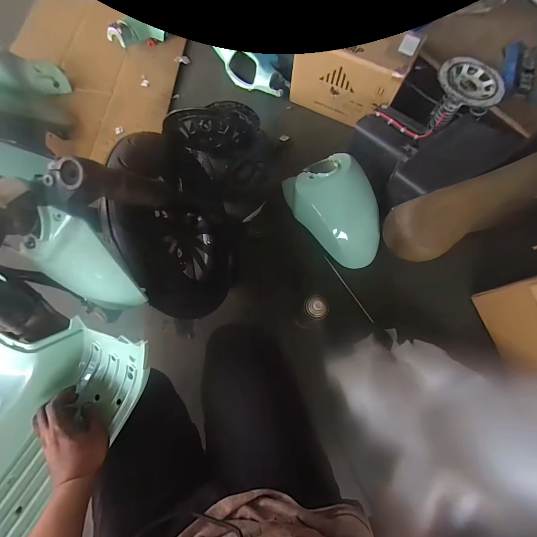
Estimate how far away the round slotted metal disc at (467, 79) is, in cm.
77.9
